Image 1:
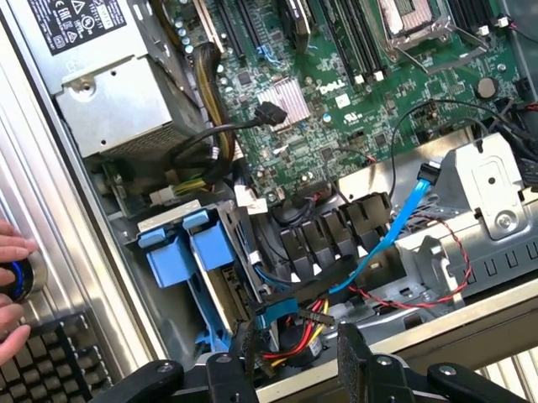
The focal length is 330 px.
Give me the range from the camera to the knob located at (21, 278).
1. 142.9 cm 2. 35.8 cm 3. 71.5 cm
2.
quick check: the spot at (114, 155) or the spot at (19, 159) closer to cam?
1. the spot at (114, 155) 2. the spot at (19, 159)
1.
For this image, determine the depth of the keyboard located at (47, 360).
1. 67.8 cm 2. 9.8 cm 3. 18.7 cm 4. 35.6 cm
4.
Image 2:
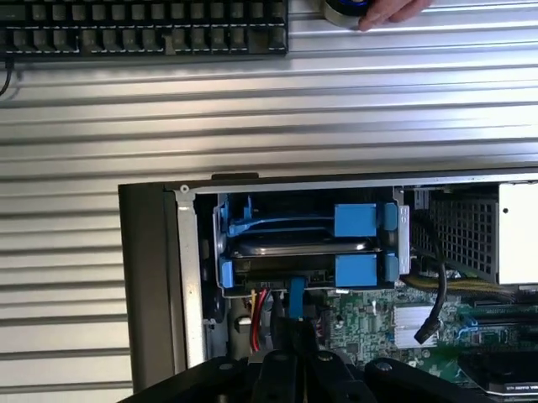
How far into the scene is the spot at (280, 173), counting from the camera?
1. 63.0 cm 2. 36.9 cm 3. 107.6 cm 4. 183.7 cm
2.
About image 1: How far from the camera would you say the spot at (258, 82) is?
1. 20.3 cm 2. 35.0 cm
2.
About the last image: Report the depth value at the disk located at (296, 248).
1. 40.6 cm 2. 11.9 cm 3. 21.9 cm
3.
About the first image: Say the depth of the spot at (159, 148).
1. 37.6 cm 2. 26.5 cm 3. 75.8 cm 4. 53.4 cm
2.
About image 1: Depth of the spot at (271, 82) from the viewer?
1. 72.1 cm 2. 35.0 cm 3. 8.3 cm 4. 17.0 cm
2.
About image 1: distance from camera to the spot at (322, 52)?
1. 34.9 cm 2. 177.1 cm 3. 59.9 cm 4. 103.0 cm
1.
